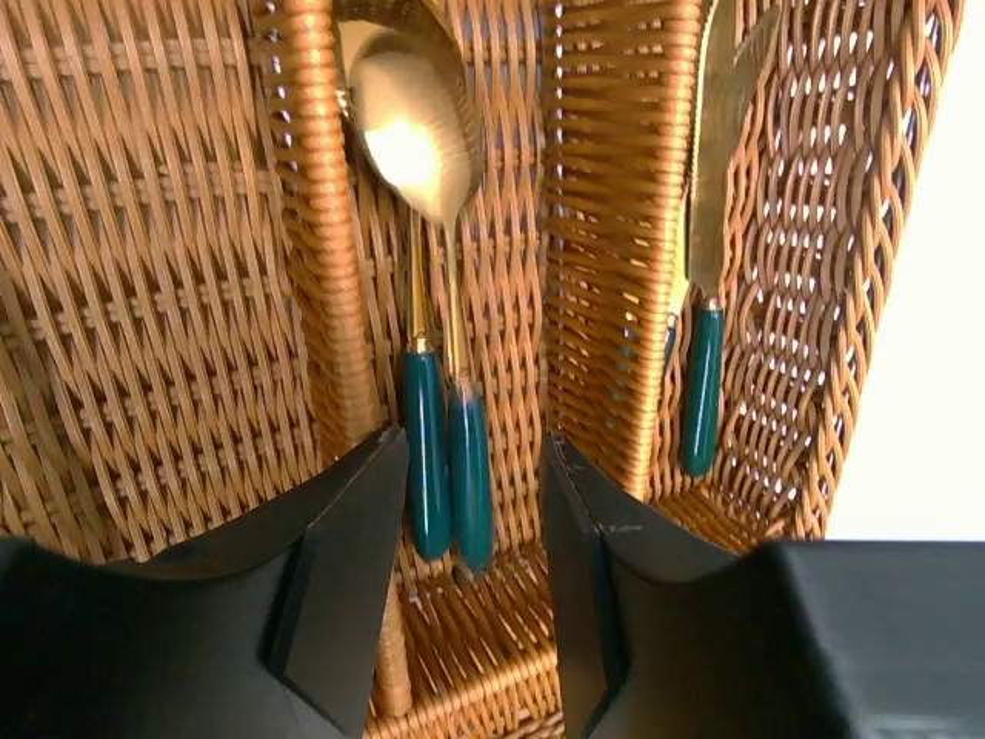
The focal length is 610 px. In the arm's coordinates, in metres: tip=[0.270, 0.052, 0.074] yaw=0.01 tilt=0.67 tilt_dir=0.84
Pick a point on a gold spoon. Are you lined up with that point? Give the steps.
Gold spoon: pixel (408, 131)
Going straight down, the gripper lands at: (391, 363)
Offset right in the picture ≈ 0.003 m
Offset up in the picture ≈ 0.071 m
Picture right, in the arm's axes = (cos(yaw), sin(yaw)) = (cos(0.01), sin(0.01)) = (1.000, 0.010)
Picture up, in the arm's axes = (-sin(yaw), cos(yaw)) = (-0.010, 1.000)
Move = offset right * picture right + offset up * picture up = 0.003 * (1.000, 0.010) + 0.071 * (-0.010, 1.000) = (0.002, 0.071) m
New position = tip + move = (0.270, 0.052) + (0.002, 0.071) = (0.272, 0.123) m
Length of the move = sqrt(0.002^2 + 0.071^2) = 0.071 m
Lined up (within 0.02 m)? 0.071 >= 0.02, so no
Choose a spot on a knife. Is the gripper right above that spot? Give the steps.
Knife: pixel (702, 385)
Going straight down, the gripper lands at: (391, 363)
Offset right in the picture ≈ 0.131 m
Offset up in the picture ≈ -0.030 m
Picture right, in the arm's axes = (cos(yaw), sin(yaw)) = (cos(0.01), sin(0.01)) = (1.000, 0.010)
Picture up, in the arm's axes = (-sin(yaw), cos(yaw)) = (-0.010, 1.000)
Move = offset right * picture right + offset up * picture up = 0.131 * (1.000, 0.010) + (-0.030) * (-0.010, 1.000) = (0.131, -0.029) m
New position = tip + move = (0.270, 0.052) + (0.131, -0.029) = (0.401, 0.023) m
Length of the move = sqrt(0.131^2 + (-0.029)^2) = 0.134 m
Lined up (within 0.02 m)? 0.134 >= 0.02, so no
